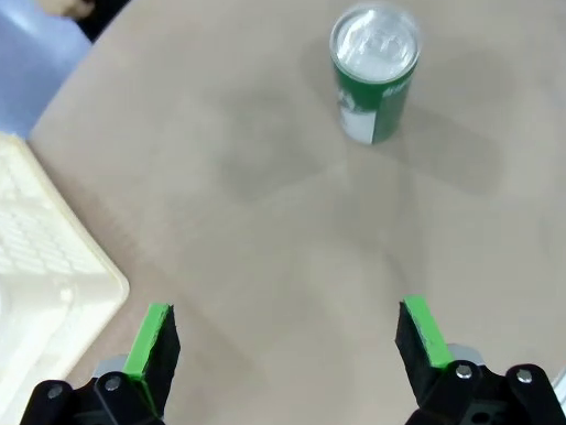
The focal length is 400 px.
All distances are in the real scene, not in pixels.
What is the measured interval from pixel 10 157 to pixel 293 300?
334 millimetres

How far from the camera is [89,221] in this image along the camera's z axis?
37.9 centimetres

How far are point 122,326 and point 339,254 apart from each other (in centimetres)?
22.1

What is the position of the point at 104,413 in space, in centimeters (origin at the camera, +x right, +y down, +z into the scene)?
(-4.7, 5.3, 8.8)

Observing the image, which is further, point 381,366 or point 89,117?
point 89,117

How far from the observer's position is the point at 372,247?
32.8 centimetres

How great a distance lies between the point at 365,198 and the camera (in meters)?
0.333

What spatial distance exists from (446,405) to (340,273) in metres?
0.250

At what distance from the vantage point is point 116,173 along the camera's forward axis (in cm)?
37.9

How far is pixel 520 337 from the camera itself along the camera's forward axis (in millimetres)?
296

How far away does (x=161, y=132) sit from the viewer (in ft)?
1.225

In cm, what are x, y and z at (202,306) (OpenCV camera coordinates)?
(-7.3, 8.5, 34.9)

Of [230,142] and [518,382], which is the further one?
[230,142]

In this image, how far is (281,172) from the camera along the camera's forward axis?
348mm

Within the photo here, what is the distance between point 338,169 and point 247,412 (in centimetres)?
23.4

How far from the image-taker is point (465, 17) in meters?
0.332

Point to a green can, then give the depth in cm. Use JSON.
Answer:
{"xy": [374, 73], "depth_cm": 21.2}

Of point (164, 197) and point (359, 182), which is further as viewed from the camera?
point (164, 197)
